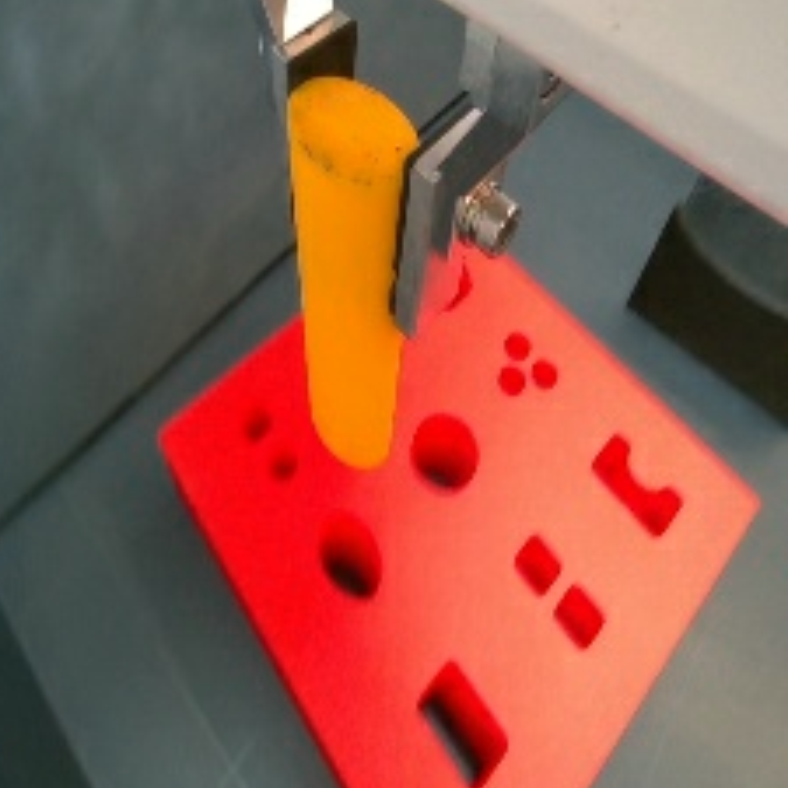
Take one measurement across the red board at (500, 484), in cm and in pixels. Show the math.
Actual size ≈ 23.1 cm
Opposite edges: (292, 693), (619, 366)
Apparent size = √((619 − 292)² + (693 − 366)²) = 462 px
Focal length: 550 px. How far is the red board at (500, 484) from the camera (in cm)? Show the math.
Depth = focal length × actual size / apparent size = 550 × 23.1 / 462 = 27.5 cm
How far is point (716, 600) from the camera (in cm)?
31.2
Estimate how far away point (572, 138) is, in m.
0.502
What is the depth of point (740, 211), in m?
0.413
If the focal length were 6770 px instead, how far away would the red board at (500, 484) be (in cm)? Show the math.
Depth = focal length × actual size / apparent size = 6770 × 23.1 / 462 = 338.5 cm
